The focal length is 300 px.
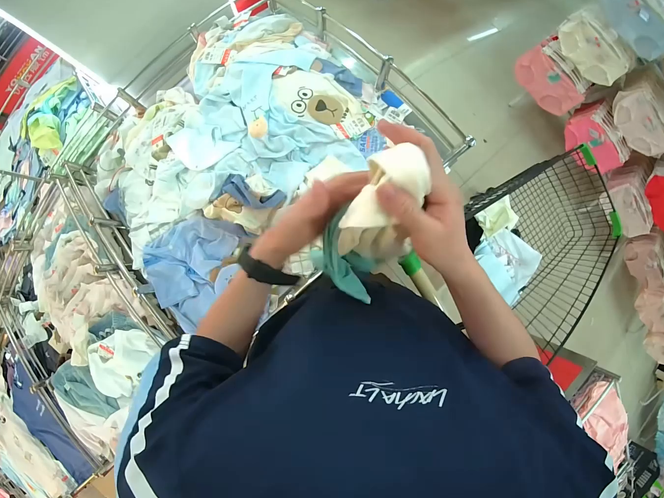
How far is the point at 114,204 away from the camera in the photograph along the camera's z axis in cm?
65.3

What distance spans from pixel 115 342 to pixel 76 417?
374 millimetres

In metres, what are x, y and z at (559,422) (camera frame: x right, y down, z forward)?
(0.233, 0.164, 0.199)

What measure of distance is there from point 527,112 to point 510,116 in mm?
133

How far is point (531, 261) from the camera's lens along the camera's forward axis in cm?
102.3

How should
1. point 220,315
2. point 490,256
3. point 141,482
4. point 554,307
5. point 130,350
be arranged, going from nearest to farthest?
point 141,482 < point 220,315 < point 130,350 < point 554,307 < point 490,256

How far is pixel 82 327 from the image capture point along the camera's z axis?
0.565 metres

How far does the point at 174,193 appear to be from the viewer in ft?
2.069

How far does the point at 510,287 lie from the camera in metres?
1.012

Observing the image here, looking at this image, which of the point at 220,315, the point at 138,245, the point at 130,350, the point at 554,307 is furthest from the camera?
the point at 554,307

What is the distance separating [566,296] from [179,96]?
132.0 centimetres

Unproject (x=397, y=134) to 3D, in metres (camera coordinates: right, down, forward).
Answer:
(0.062, -0.110, 0.271)

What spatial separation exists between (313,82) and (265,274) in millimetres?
515

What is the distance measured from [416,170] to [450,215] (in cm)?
5.0

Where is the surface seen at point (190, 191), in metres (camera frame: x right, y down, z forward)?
(-0.313, -0.134, 0.615)

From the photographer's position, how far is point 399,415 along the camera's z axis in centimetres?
21.6

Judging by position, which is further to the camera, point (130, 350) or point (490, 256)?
point (490, 256)

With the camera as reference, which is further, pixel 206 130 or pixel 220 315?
pixel 206 130

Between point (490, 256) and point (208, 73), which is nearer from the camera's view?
point (208, 73)

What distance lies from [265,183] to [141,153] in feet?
1.172

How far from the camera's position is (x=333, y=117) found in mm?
652

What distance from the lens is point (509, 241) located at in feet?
3.378

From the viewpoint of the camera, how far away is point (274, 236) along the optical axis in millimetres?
338
